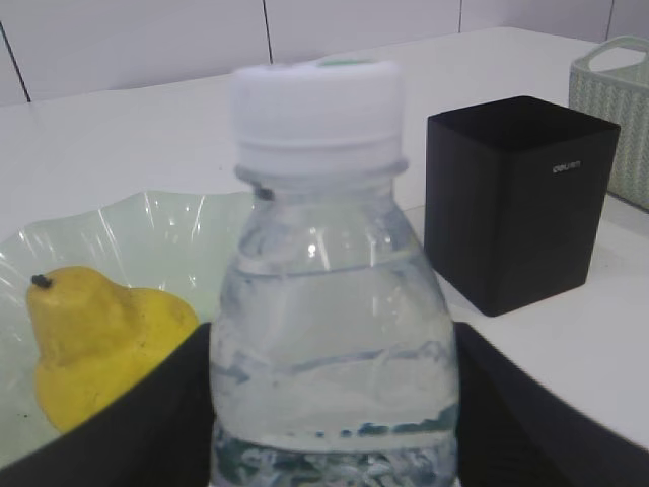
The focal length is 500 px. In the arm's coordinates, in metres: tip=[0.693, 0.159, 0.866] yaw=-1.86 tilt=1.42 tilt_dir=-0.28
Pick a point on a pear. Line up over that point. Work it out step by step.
Pear: at (91, 340)
Spot straight below the gripper: below the picture
Offset right in the picture ≈ -0.098 m
Offset up in the picture ≈ 0.063 m
Picture right, in the arm's axes = (cos(yaw), sin(yaw)) = (cos(-1.86), sin(-1.86)) = (-0.285, -0.958)
Picture up, in the arm's axes = (-sin(yaw), cos(yaw)) = (0.958, -0.285)
Move = offset right × picture right + offset up × picture up = -0.098 × (-0.285, -0.958) + 0.063 × (0.958, -0.285) = (0.088, 0.076) m
New position = tip + move = (0.693, 0.159) + (0.088, 0.076) = (0.781, 0.235) m
Distance to move = √(0.088² + 0.076²) = 0.116 m
Already lined up (within 0.02 m)? 0.116 ≥ 0.02, so no
